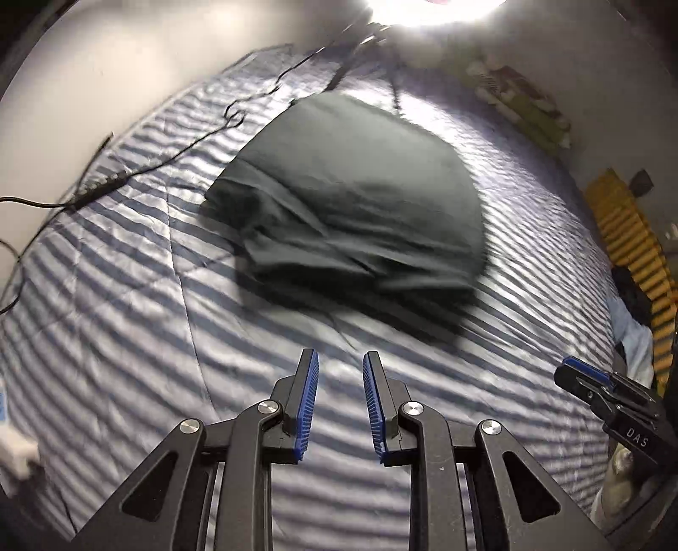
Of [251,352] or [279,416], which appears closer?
[279,416]

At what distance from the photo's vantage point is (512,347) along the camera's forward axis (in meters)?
0.247

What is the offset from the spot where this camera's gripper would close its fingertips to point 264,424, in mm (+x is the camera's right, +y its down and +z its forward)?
(-22, 7, -64)

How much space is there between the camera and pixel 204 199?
227 mm

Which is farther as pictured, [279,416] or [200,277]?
[200,277]

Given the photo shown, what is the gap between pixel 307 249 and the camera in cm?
19.5

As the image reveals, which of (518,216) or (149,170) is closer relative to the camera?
(149,170)

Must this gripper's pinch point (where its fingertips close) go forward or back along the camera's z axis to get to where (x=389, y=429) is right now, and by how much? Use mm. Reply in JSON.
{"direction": "back", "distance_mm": 60}

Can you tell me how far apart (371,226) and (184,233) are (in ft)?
0.544

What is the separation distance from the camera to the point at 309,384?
0.091 m

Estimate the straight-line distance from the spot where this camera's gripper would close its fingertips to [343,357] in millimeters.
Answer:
68

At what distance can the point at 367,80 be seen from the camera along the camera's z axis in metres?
0.509

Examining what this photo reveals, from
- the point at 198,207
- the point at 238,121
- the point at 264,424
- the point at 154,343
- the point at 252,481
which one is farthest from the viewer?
the point at 238,121

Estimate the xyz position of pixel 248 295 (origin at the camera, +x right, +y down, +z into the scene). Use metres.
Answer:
(-0.073, 0.009, 0.195)

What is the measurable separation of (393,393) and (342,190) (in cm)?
16.6

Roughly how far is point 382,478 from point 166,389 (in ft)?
0.583

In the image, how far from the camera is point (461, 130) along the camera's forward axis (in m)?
0.511

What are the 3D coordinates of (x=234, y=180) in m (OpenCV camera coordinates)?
(-0.092, -0.090, 0.198)

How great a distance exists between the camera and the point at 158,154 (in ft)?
0.817

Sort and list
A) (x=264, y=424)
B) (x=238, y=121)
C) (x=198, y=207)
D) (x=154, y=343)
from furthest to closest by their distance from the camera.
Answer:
1. (x=238, y=121)
2. (x=198, y=207)
3. (x=154, y=343)
4. (x=264, y=424)

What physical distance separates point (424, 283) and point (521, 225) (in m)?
0.324

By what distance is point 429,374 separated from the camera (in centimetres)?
20.8

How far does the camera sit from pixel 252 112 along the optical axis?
333 mm

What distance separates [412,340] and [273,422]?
0.560 feet

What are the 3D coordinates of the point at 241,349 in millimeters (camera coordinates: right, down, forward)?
(-73, 48, 176)

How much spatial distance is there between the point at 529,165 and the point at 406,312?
0.773 metres

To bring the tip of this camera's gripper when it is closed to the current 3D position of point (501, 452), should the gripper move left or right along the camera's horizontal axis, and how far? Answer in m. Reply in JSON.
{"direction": "right", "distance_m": 0.046}
